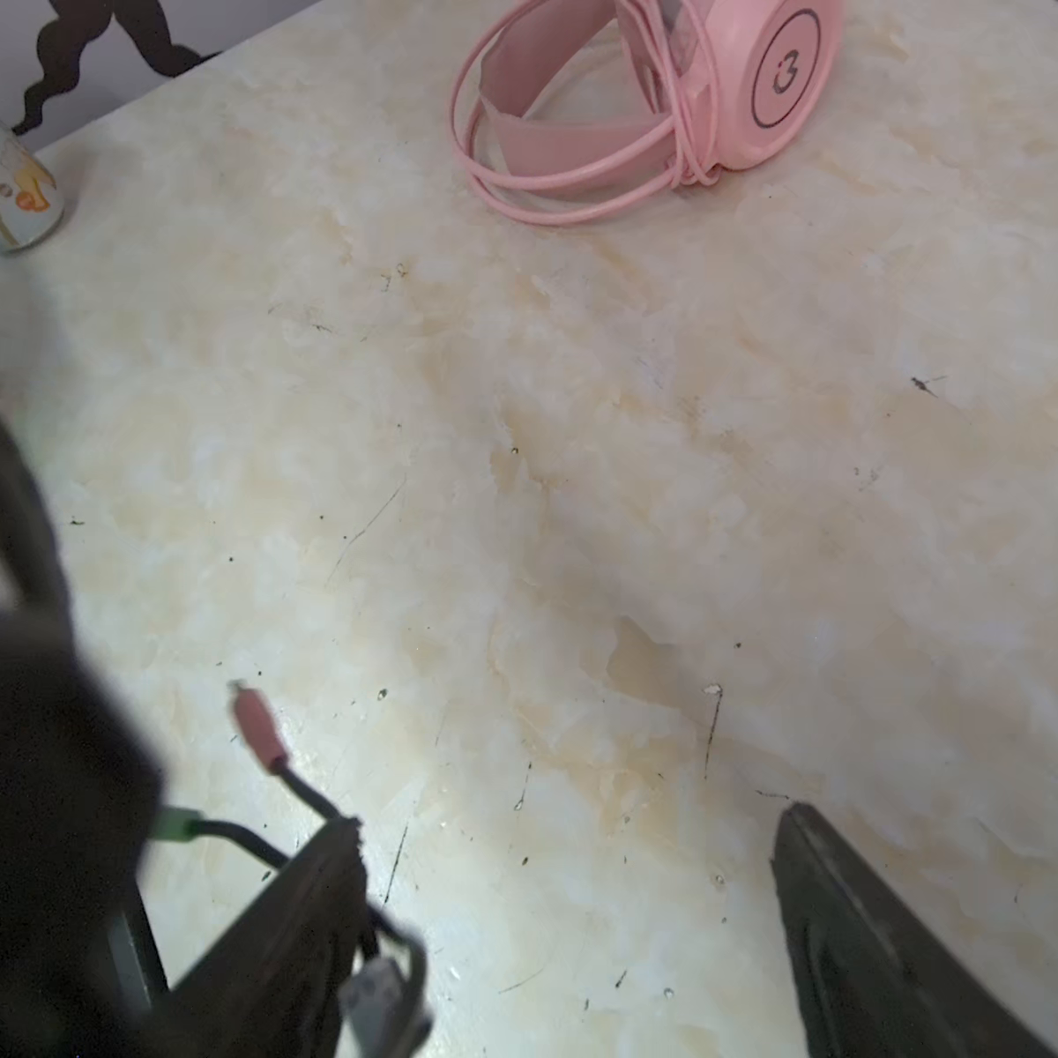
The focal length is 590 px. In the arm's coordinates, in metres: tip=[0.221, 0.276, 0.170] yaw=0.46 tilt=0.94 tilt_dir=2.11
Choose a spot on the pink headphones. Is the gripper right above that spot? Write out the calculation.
Pink headphones: at (736, 63)
Spot straight below the gripper: (600, 830)
Offset right in the picture ≈ 0.081 m
Offset up in the picture ≈ 0.318 m
Picture right, in the arm's axes = (cos(yaw), sin(yaw)) = (cos(0.46), sin(0.46)) = (0.896, 0.444)
Picture up, in the arm's axes = (-sin(yaw), cos(yaw)) = (-0.444, 0.896)
Move = offset right × picture right + offset up × picture up = 0.081 × (0.896, 0.444) + 0.318 × (-0.444, 0.896) = (-0.069, 0.321) m
Target = tip + move = (0.221, 0.276) + (-0.069, 0.321) = (0.152, 0.597) m
Distance to move = √((-0.069)² + 0.321²) = 0.328 m
Lined up (within 0.02 m)? 0.328 ≥ 0.02, so no
